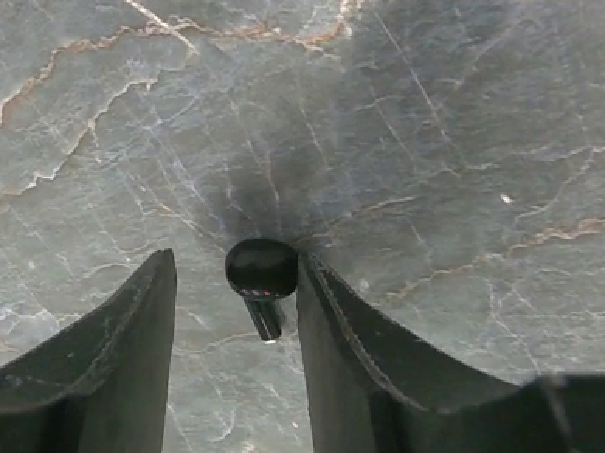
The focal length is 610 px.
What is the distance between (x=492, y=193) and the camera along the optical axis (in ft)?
0.430

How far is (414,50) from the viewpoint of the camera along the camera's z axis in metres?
0.122

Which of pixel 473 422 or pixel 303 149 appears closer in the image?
pixel 473 422

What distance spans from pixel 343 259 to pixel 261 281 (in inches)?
0.82

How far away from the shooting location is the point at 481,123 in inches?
4.92

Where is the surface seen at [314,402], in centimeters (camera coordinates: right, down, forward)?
(0.2, 3.3, 11.9)

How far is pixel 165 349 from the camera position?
0.122 metres

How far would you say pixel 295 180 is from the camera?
0.144 metres

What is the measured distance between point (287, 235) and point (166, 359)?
4.3 cm

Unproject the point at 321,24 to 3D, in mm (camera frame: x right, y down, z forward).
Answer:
(4, -43, 125)

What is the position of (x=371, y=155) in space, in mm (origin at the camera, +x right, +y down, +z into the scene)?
(15, -16, 135)

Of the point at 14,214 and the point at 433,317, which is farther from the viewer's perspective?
the point at 14,214

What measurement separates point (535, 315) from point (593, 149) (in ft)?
0.131

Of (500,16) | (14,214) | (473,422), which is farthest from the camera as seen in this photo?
(14,214)

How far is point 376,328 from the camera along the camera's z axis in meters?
0.099

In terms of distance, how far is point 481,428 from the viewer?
4.6 centimetres

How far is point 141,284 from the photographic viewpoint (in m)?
0.117

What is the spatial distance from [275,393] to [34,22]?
0.121m

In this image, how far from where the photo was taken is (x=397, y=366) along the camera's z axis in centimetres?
8.3

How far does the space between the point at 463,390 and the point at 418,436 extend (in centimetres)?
2.2

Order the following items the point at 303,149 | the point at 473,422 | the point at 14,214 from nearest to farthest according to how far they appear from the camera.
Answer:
the point at 473,422 → the point at 303,149 → the point at 14,214

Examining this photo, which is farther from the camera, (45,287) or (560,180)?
(45,287)

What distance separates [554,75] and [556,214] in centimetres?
2.9
